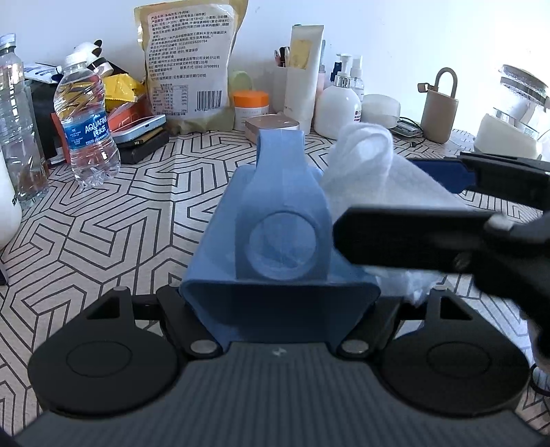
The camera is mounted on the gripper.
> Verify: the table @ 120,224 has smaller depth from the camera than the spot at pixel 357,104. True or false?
true
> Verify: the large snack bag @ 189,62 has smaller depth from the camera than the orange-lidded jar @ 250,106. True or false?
true
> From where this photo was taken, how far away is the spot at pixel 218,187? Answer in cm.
25.2 cm
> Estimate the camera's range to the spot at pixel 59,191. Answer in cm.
22.0 cm
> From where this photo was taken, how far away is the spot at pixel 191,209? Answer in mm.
217 mm
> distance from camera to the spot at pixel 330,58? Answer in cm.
44.5 cm
